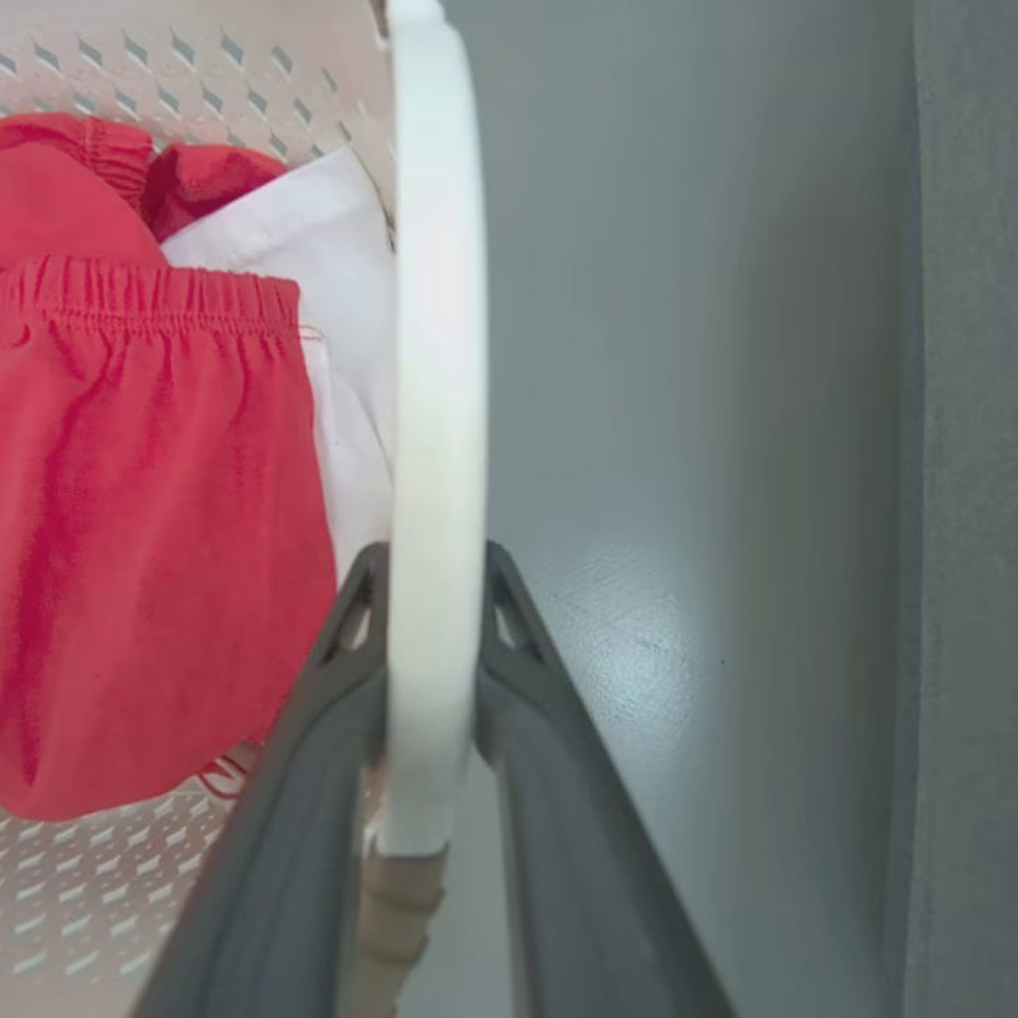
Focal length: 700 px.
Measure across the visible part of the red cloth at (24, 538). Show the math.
True span: about 17.7 cm
Edges: (9, 809), (49, 114)
Span in the image = sqrt((49 - 9)^2 + (809 - 114)^2) = 696 px
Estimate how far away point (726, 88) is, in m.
0.235
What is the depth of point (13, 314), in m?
0.165
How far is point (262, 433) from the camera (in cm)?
17.2
